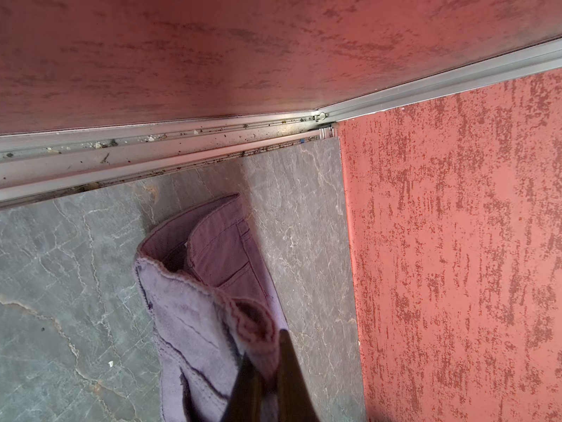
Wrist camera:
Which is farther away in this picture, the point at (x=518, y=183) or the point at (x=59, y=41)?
That's the point at (x=518, y=183).
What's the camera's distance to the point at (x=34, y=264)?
That's 18.0 centimetres.
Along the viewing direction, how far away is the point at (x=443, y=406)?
Maybe 57.3 centimetres.
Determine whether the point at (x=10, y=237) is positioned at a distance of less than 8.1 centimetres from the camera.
no
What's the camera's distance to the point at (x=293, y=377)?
I'd estimate 7.1 centimetres.
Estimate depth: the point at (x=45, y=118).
17.3 centimetres from the camera.
